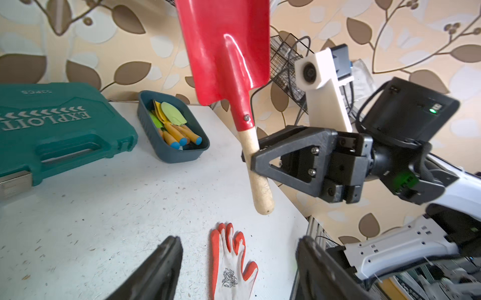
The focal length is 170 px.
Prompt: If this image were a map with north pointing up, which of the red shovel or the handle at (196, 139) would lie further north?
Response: the red shovel

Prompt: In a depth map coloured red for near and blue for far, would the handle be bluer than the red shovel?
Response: yes

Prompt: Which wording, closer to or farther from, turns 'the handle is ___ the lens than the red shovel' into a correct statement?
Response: farther from

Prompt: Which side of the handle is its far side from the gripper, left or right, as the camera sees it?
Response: left

